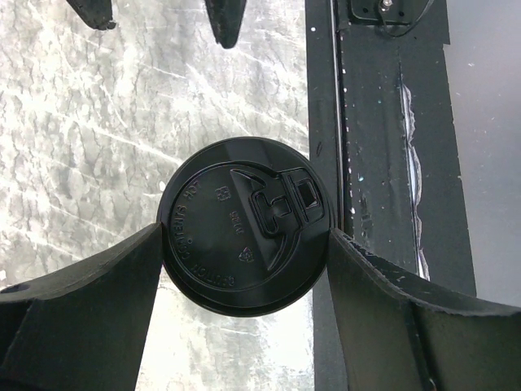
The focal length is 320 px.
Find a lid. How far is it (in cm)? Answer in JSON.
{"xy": [245, 213], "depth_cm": 14.8}
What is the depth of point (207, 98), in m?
0.30
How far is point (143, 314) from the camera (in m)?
0.12
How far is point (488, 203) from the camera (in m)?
0.31
